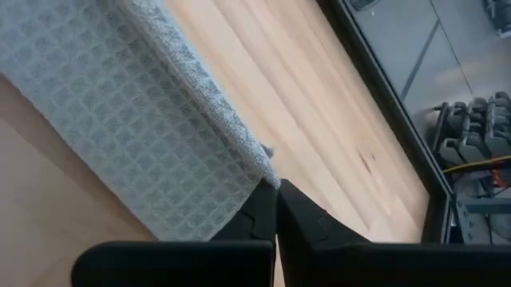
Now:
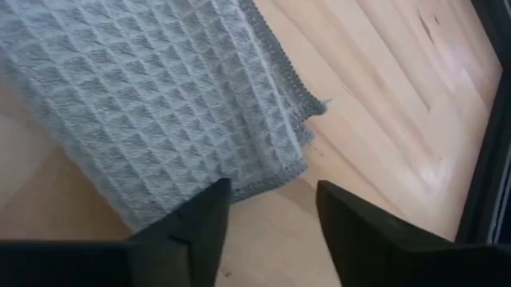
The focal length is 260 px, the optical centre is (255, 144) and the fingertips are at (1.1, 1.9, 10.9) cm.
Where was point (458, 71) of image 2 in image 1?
[393, 198]
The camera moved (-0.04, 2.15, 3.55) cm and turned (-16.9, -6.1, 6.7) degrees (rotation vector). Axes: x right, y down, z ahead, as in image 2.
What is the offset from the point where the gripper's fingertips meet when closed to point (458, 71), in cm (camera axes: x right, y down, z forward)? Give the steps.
Match in image 1: (393, 198)
Lens distortion: small, but there's too little parallax to triangulate reliably
Depth by eye ≈ 21.8 cm
Right of the camera ≈ 17.3 cm
Down from the camera ≈ -6.3 cm
Offset = (right, down, depth) − fingertips = (17.3, -6.3, 21.8) − (1.1, 1.9, 10.9) = (16.2, -8.2, 10.9) cm
Between the fingers? no
